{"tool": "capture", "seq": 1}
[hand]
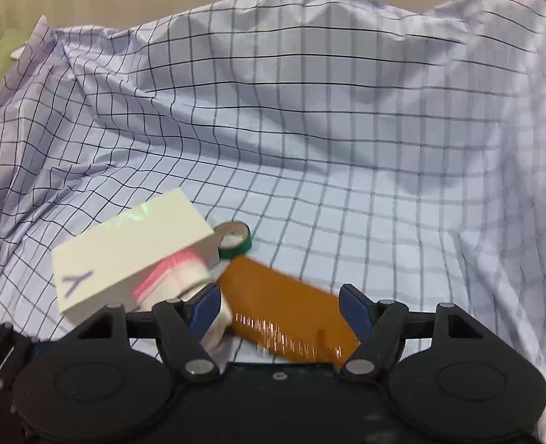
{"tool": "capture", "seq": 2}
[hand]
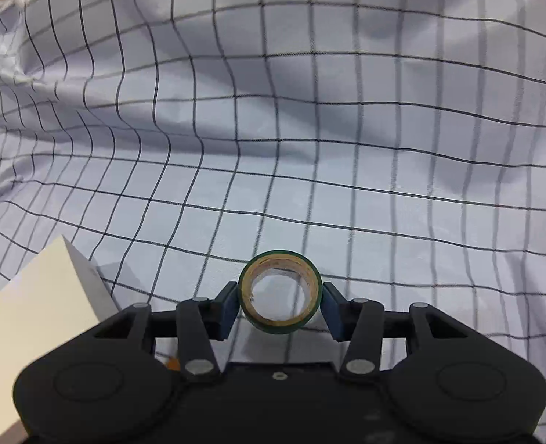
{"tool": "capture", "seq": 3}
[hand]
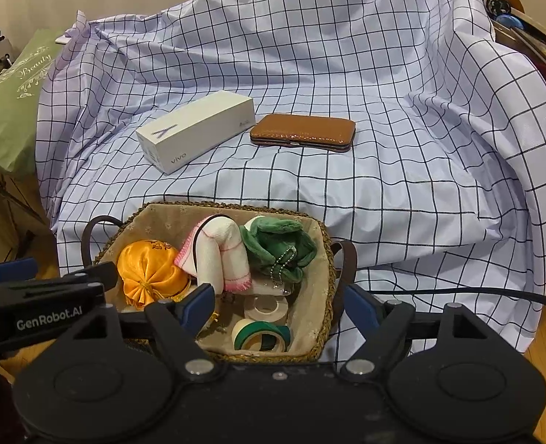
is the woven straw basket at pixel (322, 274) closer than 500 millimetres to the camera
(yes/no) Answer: Yes.
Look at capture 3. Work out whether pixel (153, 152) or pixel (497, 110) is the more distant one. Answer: Pixel (153, 152).
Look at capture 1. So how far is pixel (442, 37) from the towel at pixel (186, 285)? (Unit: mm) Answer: About 413 millimetres.
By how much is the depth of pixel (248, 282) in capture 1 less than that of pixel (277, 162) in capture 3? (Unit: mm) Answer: 88 millimetres.
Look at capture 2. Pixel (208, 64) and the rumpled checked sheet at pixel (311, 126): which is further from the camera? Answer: The rumpled checked sheet at pixel (311, 126).
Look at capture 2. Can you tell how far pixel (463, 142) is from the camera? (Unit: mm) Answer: About 175 millimetres.
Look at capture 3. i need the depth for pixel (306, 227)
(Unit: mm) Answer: About 318 millimetres.
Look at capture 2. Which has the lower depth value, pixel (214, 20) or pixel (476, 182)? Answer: Pixel (214, 20).
